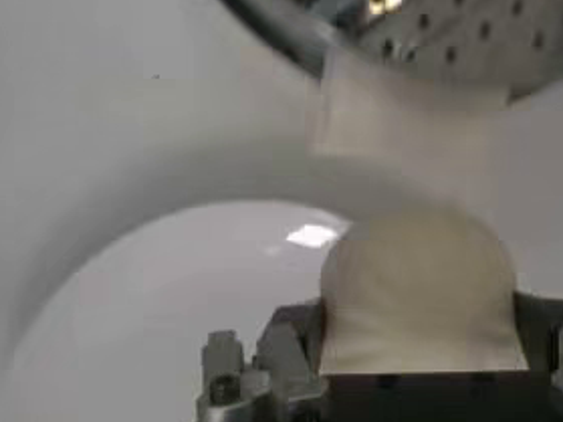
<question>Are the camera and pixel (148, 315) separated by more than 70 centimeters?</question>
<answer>No</answer>
